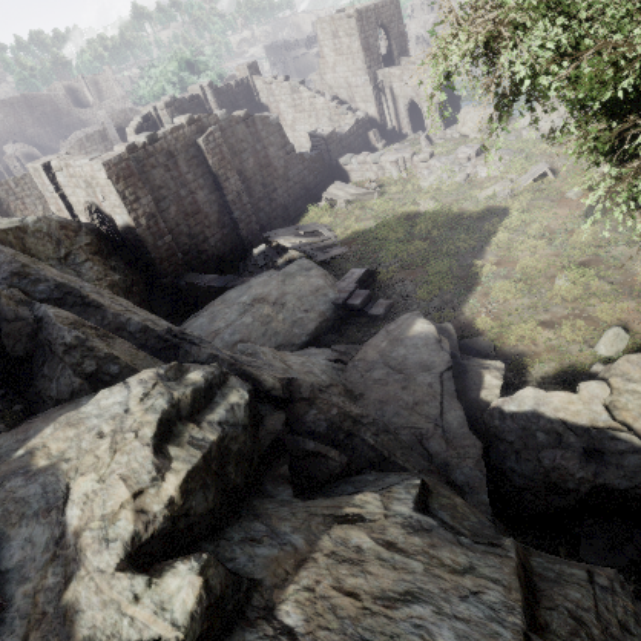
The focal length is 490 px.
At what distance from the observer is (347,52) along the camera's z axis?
37028 millimetres

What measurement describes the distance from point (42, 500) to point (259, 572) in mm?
2604

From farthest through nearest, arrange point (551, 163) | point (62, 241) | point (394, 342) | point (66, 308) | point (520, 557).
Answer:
point (551, 163) > point (62, 241) > point (394, 342) > point (66, 308) > point (520, 557)

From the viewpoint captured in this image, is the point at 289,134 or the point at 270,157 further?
the point at 289,134

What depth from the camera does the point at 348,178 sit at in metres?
32.6

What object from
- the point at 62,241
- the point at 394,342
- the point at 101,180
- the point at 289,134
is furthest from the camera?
the point at 289,134

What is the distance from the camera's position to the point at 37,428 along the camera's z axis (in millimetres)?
7146

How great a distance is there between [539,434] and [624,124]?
585cm

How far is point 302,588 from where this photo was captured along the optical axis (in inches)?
189

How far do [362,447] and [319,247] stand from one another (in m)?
16.2

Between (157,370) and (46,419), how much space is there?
1453 millimetres

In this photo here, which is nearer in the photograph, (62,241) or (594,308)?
(594,308)

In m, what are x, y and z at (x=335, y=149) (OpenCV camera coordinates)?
(1.06, -11.50, 32.14)

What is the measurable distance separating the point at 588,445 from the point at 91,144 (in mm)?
50423

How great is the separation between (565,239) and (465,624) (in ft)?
53.9

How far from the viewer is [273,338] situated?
17.6m

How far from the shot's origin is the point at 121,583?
474 cm

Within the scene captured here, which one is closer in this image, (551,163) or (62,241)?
(62,241)

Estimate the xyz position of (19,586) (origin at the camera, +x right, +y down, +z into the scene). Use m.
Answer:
(-2.68, 2.39, 5.12)

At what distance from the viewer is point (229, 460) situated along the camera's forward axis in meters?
6.47

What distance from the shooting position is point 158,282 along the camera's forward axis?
24326 millimetres

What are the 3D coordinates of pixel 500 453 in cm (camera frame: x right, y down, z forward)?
(369, 267, 981)

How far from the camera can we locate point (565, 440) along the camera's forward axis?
8.92 meters
